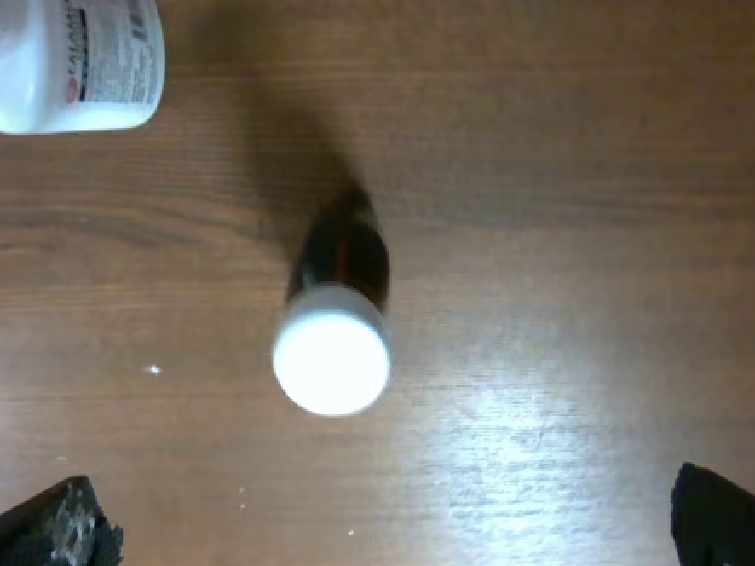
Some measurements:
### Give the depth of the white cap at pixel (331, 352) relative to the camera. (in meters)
around 0.136 meters

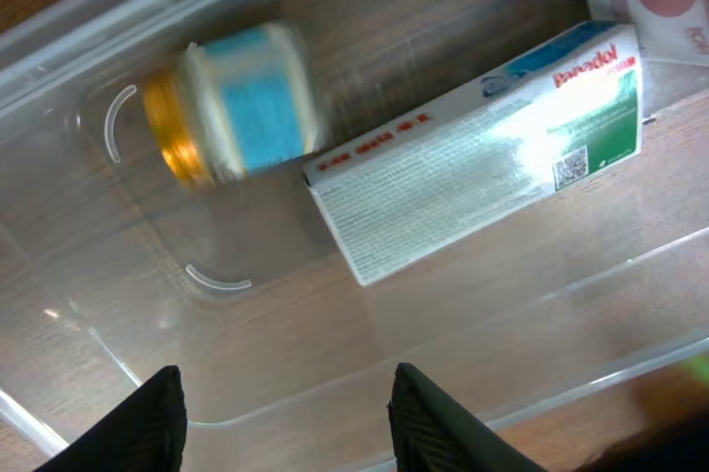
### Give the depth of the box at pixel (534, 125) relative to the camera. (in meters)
around 0.151 meters

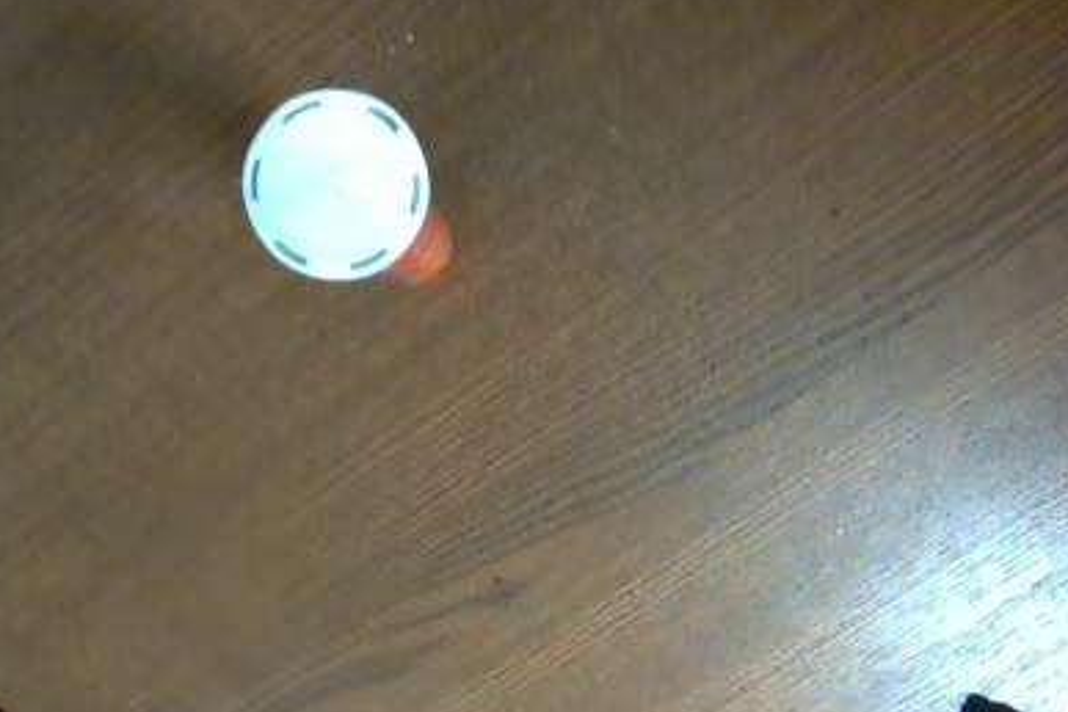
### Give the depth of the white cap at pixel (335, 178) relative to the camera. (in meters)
around 0.165 meters

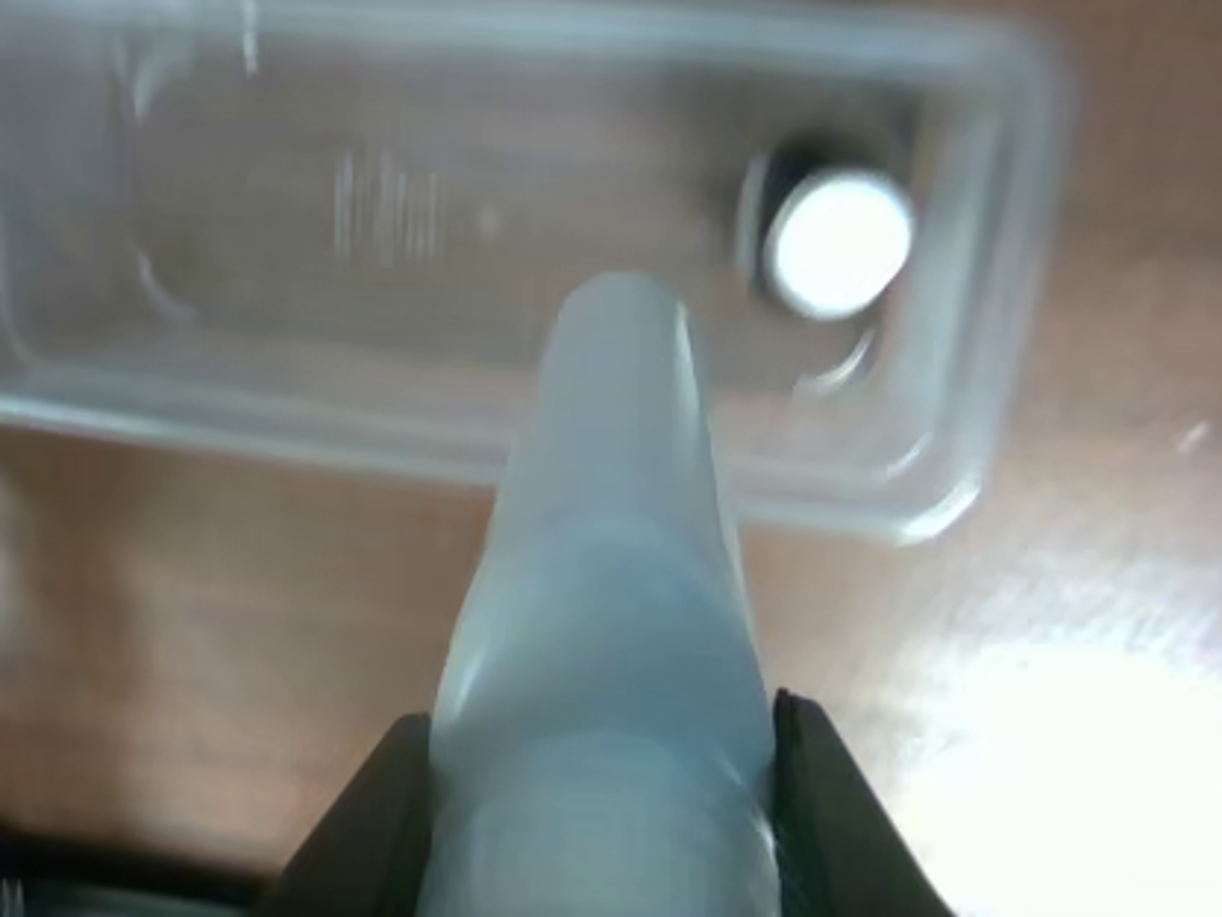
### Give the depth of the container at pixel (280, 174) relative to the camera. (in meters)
around 0.364 meters

